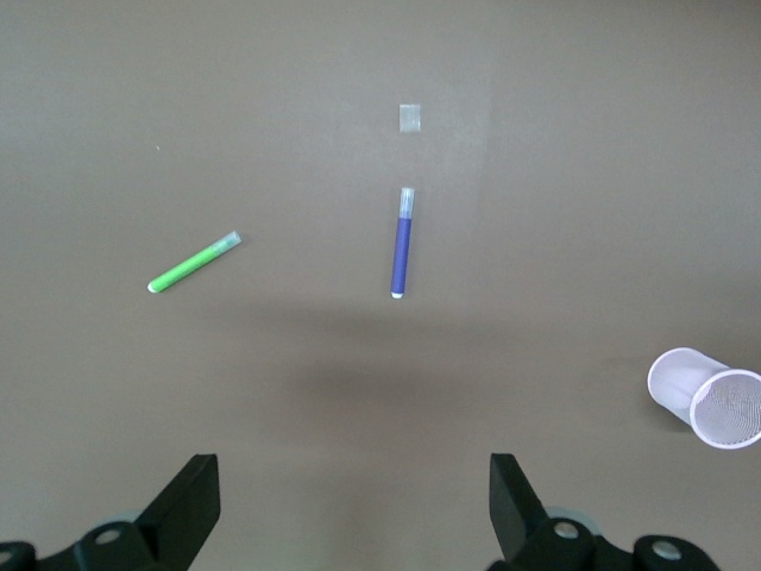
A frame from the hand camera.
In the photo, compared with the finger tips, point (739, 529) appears lower.
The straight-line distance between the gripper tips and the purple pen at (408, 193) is 42.4 cm.
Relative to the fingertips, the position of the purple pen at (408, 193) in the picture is higher.
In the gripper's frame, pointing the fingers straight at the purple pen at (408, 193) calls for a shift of 3.8 cm to the right and 14.3 cm up.
